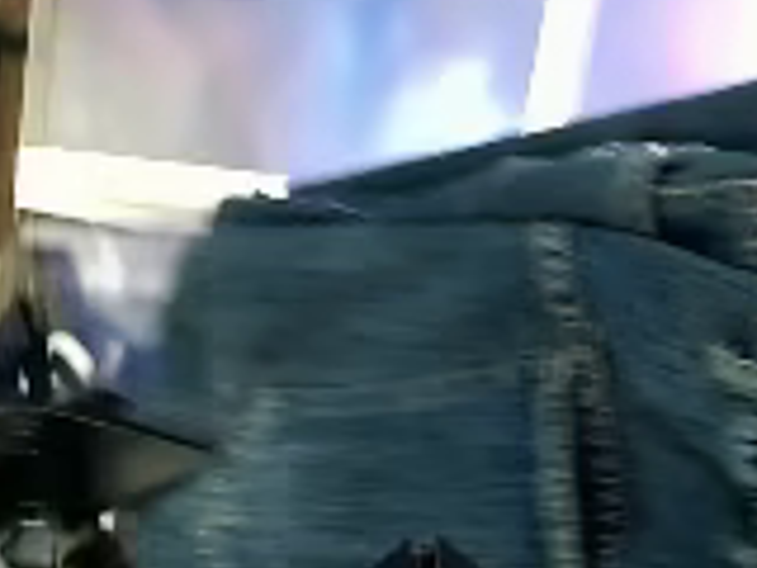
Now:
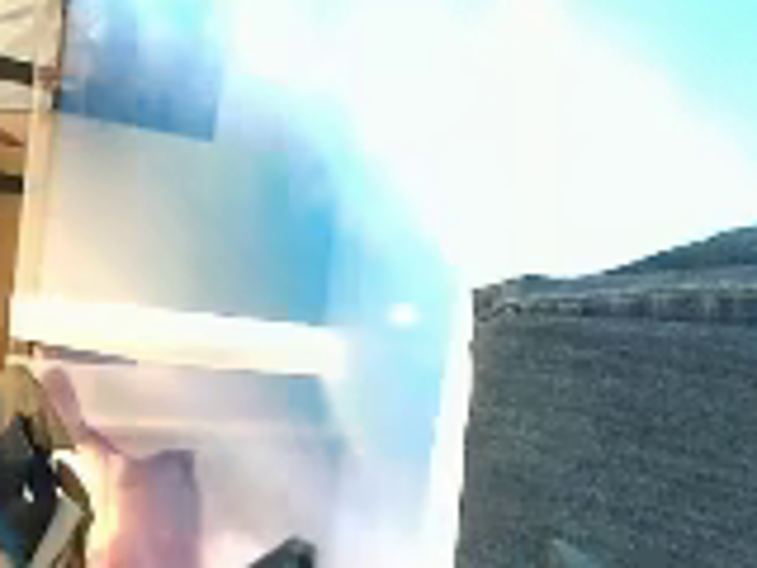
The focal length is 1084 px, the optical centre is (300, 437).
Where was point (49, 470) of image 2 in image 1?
[45, 359]
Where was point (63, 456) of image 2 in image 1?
[62, 339]
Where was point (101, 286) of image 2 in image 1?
[99, 154]
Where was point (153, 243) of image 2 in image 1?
[151, 109]
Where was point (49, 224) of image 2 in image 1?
[49, 81]
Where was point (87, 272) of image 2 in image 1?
[86, 137]
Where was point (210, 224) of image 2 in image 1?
[209, 90]
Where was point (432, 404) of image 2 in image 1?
hidden
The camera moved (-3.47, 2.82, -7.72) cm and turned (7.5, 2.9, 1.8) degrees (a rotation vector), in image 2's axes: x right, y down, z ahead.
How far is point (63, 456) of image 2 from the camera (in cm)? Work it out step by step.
Same point in image 1: (62, 339)
Lens distortion: small
With the camera's turn undone = (62, 339) rotated by (-7.5, -2.9, -1.8) degrees = (4, 489)
Shift in x = 4 - 63 = -59 px
Pixels from centre = 4 - 300 = -296 px
Depth = (focal length · move right - pixels from centre · move ahead) / shift = (1084 · (-3.47) - (-296) · (-7.72)) / (-59) = (-3761.48 - 2285.12) / (-59) = -6046.6 / (-59) = 102.5 cm
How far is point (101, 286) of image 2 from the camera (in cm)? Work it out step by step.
Same point in image 1: (99, 154)
Lens distortion: small
With the camera's turn undone = (99, 154) rotated by (-7.5, -2.9, -1.8) degrees = (41, 306)
Shift in x = 41 - 101 = -60 px
Pixels from centre = 41 - 300 = -259 px
Depth = (focal length · move right - pixels from centre · move ahead) / shift = (1084 · (-3.47) - (-259) · (-7.72)) / (-60) = (-3761.48 - 1999.48) / (-60) = -5760.96 / (-60) = 96.0 cm
